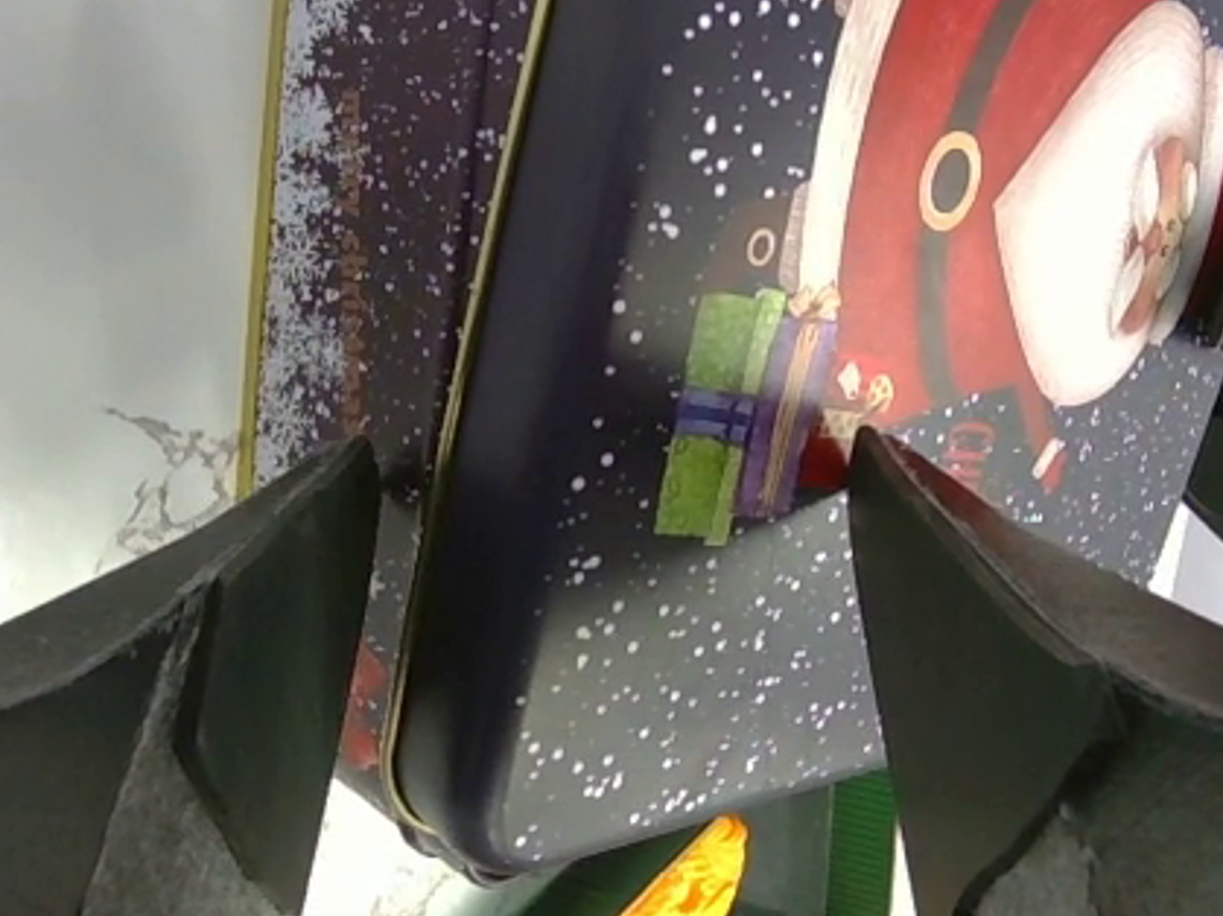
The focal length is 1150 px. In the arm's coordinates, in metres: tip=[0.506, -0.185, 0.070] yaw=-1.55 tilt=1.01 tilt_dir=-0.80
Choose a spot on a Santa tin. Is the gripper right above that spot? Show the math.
Santa tin: pixel (1046, 153)
Where the gripper would land: (605, 458)
Offset right in the picture ≈ 0.058 m
Offset up in the picture ≈ 0.037 m
Picture right, in the arm's axes = (cos(yaw), sin(yaw)) = (cos(-1.55), sin(-1.55)) = (0.021, -1.000)
Picture up, in the arm's axes = (-sin(yaw), cos(yaw)) = (1.000, 0.021)
Move = offset right · picture right + offset up · picture up = 0.058 · (0.021, -1.000) + 0.037 · (1.000, 0.021) = (0.038, -0.057) m
Goal = tip + move = (0.506, -0.185) + (0.038, -0.057) = (0.544, -0.242) m
Distance to move = √(0.038² + (-0.057)²) = 0.069 m
Lined up (within 0.02 m)? 0.069 ≥ 0.02, so no
